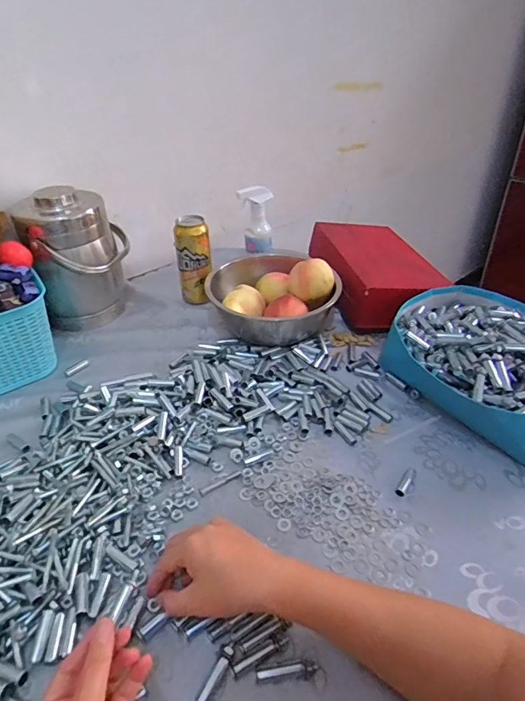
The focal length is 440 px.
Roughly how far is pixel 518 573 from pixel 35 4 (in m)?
1.099

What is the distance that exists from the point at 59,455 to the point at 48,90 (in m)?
0.677

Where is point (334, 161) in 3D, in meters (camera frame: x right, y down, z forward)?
(0.226, -0.588, 1.325)

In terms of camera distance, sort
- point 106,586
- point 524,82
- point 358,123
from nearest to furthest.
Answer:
point 106,586, point 358,123, point 524,82

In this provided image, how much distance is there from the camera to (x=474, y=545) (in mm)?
494

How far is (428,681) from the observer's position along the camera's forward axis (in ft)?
1.157

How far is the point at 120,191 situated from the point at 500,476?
878 millimetres

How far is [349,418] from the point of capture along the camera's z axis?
2.077 ft

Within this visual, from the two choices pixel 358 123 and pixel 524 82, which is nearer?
pixel 358 123

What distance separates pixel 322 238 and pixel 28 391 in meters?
0.605

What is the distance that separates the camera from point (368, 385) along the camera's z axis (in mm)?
687

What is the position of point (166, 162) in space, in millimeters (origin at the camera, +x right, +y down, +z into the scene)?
(-222, -439, 997)

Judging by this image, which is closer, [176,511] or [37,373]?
[176,511]

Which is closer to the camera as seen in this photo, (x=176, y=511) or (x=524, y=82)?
(x=176, y=511)

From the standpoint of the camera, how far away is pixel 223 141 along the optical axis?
42.44 inches

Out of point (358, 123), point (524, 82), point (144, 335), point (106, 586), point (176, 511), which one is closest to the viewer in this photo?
point (106, 586)

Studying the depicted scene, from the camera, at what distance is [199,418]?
614 millimetres

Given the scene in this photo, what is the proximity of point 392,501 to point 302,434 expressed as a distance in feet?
0.463

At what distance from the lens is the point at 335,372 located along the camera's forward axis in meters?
0.716

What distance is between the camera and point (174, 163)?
1.010 m

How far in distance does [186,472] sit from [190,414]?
3.08 inches

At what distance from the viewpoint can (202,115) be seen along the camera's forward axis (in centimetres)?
103.0

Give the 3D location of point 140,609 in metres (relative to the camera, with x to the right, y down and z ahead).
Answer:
(-0.117, 0.246, 0.444)
